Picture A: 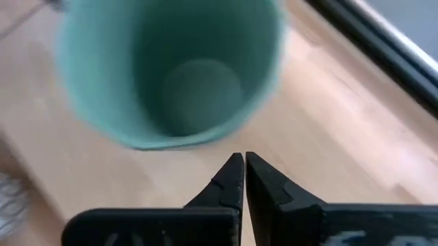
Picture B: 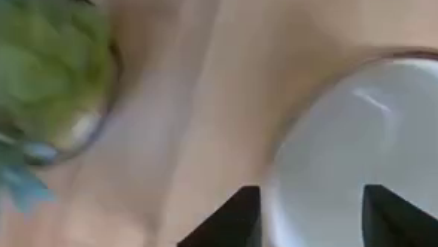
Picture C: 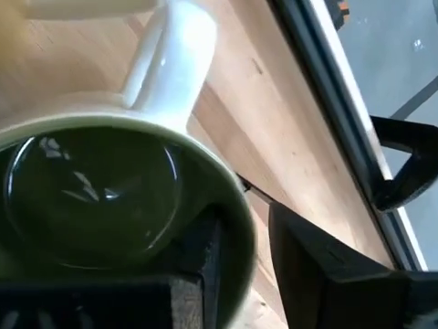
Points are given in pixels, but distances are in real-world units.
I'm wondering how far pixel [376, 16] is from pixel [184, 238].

approximately 165.0 centimeters

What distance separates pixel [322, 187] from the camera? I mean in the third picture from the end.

approximately 16.7 centimeters

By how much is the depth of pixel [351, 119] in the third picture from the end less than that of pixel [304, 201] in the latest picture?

6.1 centimeters

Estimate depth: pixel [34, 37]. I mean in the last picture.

approximately 15.4 centimeters

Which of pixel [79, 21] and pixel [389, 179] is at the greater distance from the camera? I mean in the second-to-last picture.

pixel [389, 179]

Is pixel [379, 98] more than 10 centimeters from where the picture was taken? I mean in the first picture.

yes

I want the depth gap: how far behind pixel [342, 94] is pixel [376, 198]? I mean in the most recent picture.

approximately 3.8 centimeters

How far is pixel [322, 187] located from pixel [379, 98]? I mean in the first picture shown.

approximately 12.1 centimeters

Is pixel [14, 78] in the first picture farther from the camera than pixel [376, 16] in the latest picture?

no

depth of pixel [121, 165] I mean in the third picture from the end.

approximately 17.7 centimeters

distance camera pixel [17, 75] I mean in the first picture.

approximately 19.5 centimeters

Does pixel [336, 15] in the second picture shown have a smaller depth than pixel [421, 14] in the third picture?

yes

